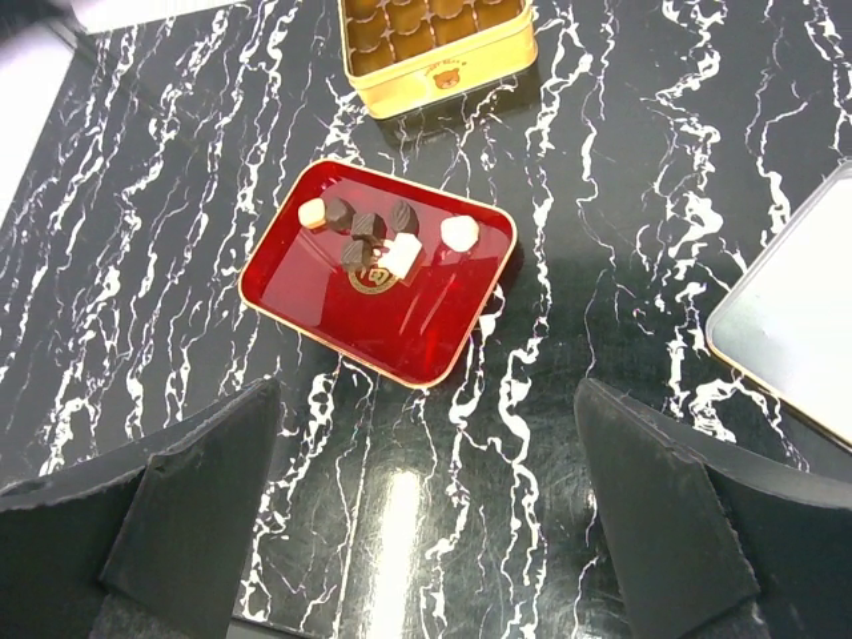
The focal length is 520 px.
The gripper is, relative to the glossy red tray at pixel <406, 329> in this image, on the right.
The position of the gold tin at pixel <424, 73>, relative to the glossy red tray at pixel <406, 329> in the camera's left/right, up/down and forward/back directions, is 1 cm right, 24 cm up and 4 cm forward.
